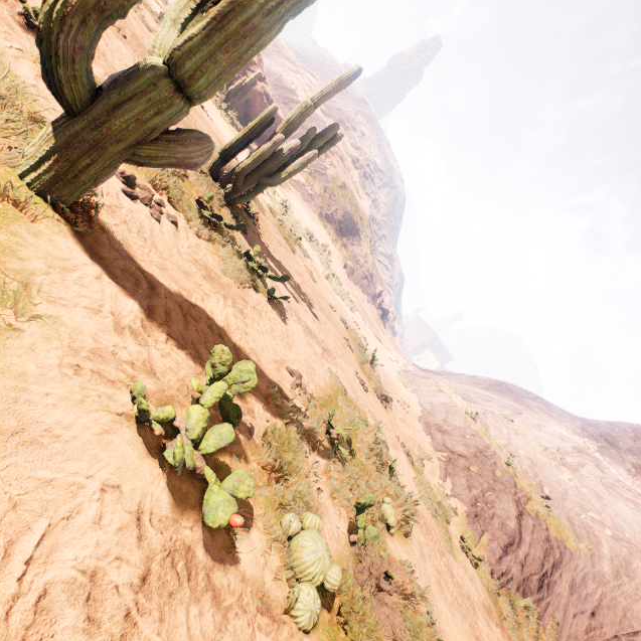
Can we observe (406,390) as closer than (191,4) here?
No

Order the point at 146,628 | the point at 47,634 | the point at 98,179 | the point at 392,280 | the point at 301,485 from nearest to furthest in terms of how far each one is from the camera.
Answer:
the point at 47,634, the point at 146,628, the point at 98,179, the point at 301,485, the point at 392,280

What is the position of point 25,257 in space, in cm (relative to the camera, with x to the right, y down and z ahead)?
(-172, -37, 187)

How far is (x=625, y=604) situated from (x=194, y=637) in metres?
17.7

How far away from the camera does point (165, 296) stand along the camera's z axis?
3027 mm

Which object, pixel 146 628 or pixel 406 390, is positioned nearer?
pixel 146 628

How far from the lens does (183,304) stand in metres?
3.25

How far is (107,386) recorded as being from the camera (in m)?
1.86

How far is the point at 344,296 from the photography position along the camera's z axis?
20.7 m

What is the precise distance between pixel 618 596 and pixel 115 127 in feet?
63.3

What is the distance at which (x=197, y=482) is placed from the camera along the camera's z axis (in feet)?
6.62

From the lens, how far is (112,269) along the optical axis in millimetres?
2545

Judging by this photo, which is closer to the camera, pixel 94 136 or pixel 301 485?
pixel 94 136

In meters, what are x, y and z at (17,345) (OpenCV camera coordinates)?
(-1.46, 0.12, 1.55)

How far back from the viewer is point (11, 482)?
1249mm

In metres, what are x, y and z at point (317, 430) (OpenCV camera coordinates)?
(-0.04, 1.52, 4.47)

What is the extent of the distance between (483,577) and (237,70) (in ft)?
39.5

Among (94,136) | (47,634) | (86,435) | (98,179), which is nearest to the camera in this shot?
(47,634)

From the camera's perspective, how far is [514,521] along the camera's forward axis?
421 inches

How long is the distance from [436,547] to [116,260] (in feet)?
24.8

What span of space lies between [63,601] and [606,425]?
51.2 m

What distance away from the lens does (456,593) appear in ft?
19.5

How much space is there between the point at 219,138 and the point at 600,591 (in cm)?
2142
